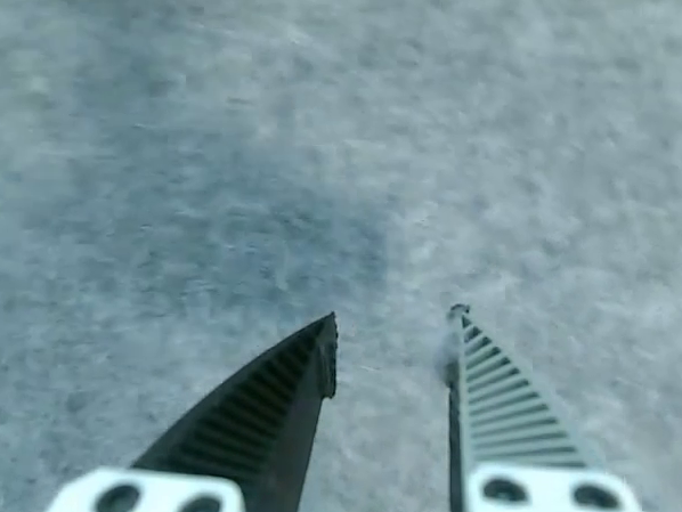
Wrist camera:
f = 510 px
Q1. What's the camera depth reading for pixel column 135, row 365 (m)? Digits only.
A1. 0.169

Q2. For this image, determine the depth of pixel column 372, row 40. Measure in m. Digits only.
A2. 0.165

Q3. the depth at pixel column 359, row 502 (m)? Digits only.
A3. 0.156

